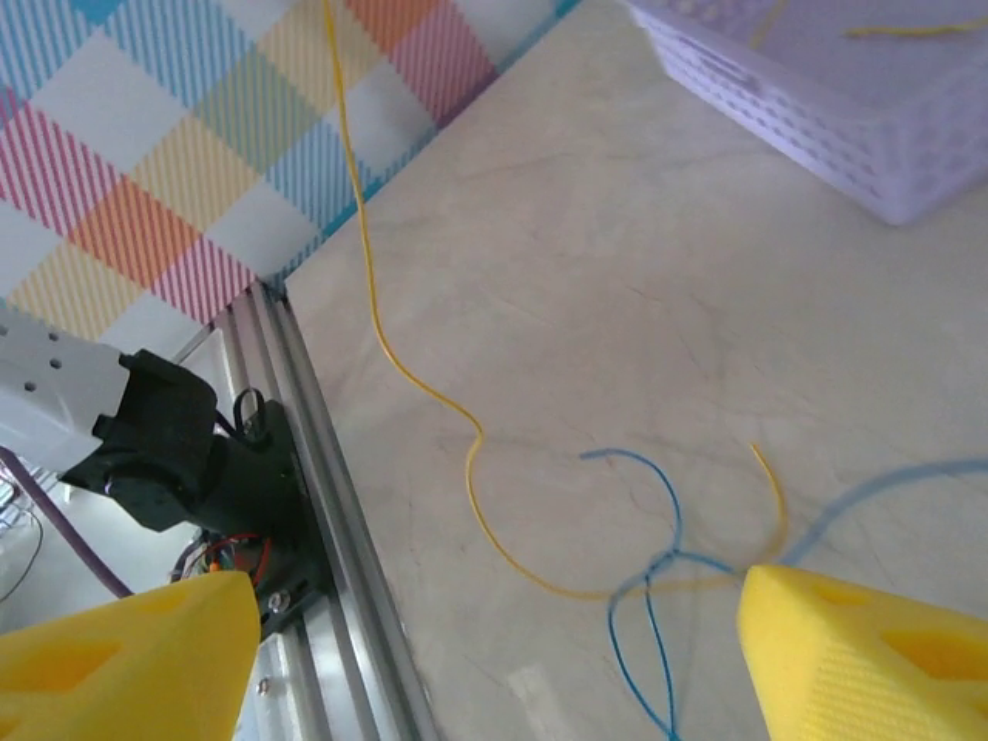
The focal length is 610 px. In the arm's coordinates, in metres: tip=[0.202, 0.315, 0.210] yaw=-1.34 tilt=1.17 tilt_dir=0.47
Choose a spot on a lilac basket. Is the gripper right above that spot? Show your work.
Lilac basket: at (880, 115)
Spot straight below the gripper: (758, 735)
Gap right in the picture ≈ 0.117 m
Gap up in the picture ≈ 0.198 m
Picture right, in the arm's axes = (cos(yaw), sin(yaw)) = (cos(-1.34), sin(-1.34)) = (0.229, -0.973)
Picture up, in the arm's axes = (-sin(yaw), cos(yaw)) = (0.973, 0.229)
Move = gap right × picture right + gap up × picture up = 0.117 × (0.229, -0.973) + 0.198 × (0.973, 0.229) = (0.219, -0.068) m
Target = tip + move = (0.202, 0.315) + (0.219, -0.068) = (0.421, 0.247) m
Length of the move = √(0.219² + (-0.068)²) = 0.229 m
Lined up (within 0.02 m)? 0.229 ≥ 0.02, so no
